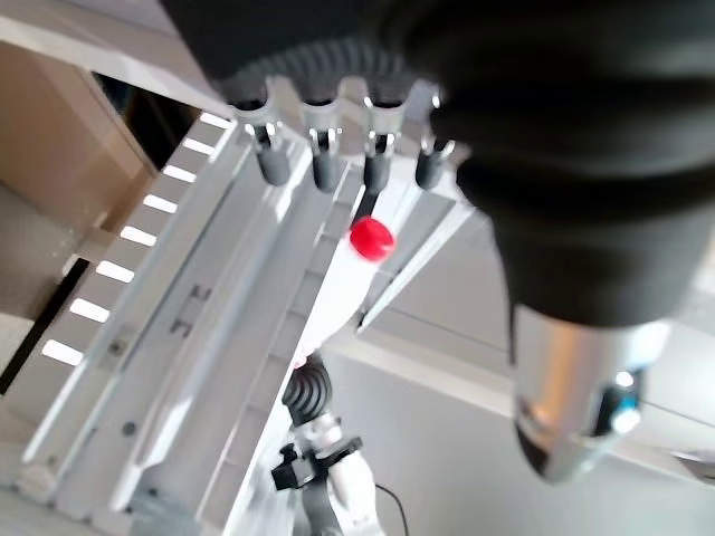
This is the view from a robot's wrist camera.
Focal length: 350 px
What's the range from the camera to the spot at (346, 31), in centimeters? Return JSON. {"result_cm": 6.6}
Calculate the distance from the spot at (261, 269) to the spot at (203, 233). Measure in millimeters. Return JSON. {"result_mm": 53}
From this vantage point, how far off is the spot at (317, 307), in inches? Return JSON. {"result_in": 10.1}
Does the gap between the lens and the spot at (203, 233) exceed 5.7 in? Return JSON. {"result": true}
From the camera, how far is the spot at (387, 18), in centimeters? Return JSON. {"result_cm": 6.1}
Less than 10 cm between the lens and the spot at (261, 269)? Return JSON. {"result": false}
